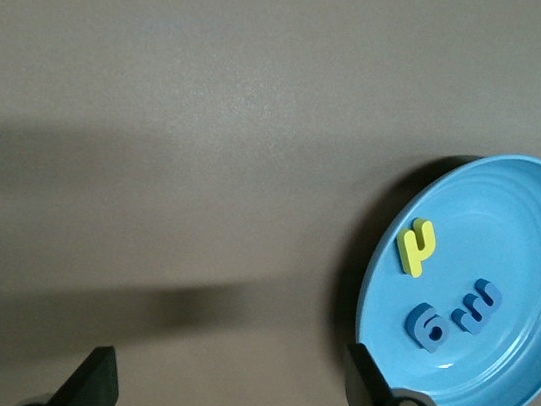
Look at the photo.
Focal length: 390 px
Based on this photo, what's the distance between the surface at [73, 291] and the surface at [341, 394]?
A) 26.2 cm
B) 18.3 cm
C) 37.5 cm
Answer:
B) 18.3 cm
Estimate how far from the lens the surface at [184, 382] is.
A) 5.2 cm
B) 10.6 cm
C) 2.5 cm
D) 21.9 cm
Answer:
D) 21.9 cm
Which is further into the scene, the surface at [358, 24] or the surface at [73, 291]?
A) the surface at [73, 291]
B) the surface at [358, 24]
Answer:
B) the surface at [358, 24]
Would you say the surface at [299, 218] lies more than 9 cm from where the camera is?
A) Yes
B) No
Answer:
A) Yes
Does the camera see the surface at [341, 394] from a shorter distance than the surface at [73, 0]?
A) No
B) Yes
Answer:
A) No
